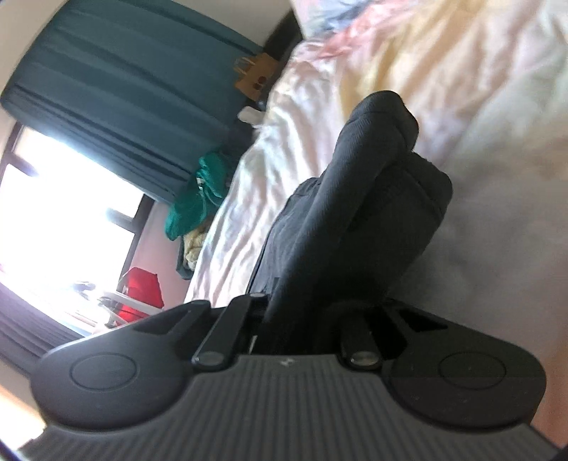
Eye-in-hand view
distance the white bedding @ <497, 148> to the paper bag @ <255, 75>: 1527 mm
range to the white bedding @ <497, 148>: 144 mm
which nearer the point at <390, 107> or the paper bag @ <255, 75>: the point at <390, 107>
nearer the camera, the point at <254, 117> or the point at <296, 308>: the point at <296, 308>
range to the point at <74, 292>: 878 mm
